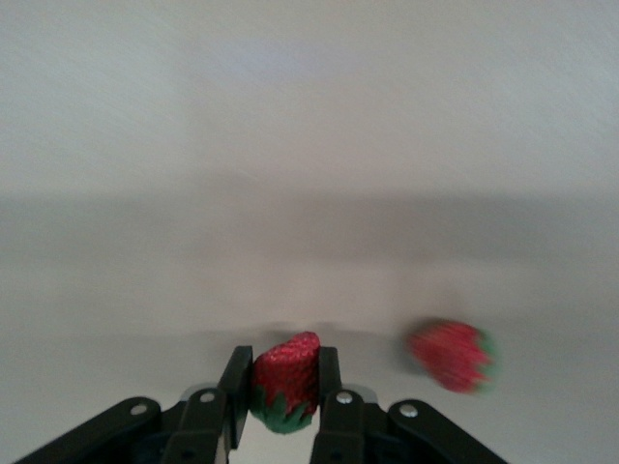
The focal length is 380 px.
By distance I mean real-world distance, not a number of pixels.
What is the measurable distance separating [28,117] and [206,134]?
77 millimetres

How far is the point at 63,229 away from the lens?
0.556 ft

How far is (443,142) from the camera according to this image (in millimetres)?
158

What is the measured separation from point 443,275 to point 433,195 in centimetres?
3.8

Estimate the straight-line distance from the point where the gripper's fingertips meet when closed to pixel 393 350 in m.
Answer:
0.053

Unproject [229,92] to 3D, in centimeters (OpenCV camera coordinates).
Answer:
(-3.4, -5.9, 15.5)

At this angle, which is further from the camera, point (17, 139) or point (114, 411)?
point (17, 139)

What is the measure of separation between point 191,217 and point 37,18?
0.100 meters

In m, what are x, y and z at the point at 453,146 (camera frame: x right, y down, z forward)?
(0.060, -0.037, 0.159)

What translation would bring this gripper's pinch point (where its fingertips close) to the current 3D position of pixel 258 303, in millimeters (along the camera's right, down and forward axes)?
(-14, -27, 12)

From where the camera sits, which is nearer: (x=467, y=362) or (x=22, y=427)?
(x=467, y=362)

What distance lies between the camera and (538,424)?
0.188 m

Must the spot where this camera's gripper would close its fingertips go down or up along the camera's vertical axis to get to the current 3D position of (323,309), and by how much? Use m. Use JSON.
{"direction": "up", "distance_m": 0.024}

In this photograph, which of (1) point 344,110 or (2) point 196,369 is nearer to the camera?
(1) point 344,110

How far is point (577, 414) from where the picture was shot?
18.6cm

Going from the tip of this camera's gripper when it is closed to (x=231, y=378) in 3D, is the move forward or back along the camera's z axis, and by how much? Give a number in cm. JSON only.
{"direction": "back", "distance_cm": 3.2}

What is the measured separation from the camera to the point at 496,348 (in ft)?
0.589

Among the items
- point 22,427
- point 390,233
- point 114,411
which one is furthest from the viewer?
point 22,427

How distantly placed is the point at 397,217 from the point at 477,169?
0.039 m

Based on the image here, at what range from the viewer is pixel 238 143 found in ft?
0.525

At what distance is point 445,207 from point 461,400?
9.9 centimetres

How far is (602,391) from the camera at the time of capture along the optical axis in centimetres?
18.3

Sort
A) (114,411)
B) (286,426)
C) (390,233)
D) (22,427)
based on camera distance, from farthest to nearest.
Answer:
(22,427)
(390,233)
(286,426)
(114,411)

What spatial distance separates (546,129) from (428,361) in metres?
0.112

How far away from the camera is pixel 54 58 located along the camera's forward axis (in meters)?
0.154

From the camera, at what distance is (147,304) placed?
0.177 m

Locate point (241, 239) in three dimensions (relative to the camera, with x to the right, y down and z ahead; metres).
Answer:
(-0.032, 0.003, 0.169)
